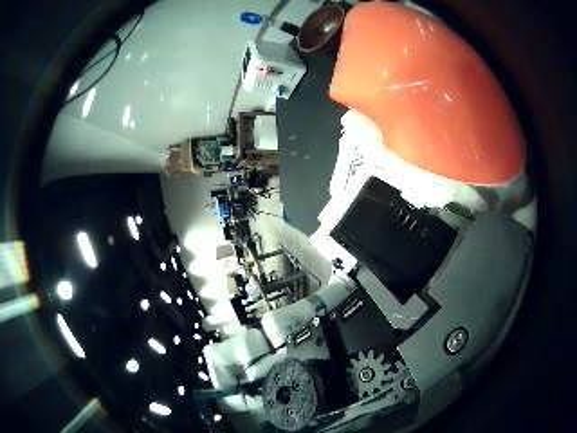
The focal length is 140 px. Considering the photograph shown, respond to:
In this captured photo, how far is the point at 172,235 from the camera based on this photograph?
4.984m

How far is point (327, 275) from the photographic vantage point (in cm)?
170.2

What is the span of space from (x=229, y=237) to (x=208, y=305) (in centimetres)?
429.5

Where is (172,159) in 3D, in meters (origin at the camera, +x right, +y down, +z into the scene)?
(-1.772, -0.845, 1.642)

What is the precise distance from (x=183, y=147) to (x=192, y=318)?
693.8 centimetres

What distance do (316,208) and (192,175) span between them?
6.199 meters

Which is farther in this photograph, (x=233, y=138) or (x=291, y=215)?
(x=233, y=138)

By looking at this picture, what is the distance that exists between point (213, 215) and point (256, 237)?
231.0cm

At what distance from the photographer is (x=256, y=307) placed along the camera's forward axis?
1.539 metres

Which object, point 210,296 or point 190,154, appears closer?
point 190,154

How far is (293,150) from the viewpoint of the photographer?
519 mm

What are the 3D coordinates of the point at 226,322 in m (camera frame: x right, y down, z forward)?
(-3.315, 5.995, 5.924)

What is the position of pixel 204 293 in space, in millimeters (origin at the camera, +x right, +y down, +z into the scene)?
(-4129, 4020, 5678)

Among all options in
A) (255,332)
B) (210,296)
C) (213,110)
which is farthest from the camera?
(210,296)

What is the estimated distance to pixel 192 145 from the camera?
5.467 ft

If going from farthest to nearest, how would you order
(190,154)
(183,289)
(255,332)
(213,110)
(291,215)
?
(183,289) → (190,154) → (213,110) → (291,215) → (255,332)

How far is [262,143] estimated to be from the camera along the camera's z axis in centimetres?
101.3

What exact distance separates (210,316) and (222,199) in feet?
21.209

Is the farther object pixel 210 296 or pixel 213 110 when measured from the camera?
pixel 210 296

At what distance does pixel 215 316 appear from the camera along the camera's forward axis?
570.9 centimetres

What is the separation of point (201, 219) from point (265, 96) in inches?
225.27

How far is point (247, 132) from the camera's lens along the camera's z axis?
115.2 cm

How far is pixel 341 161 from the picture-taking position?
1.033 ft
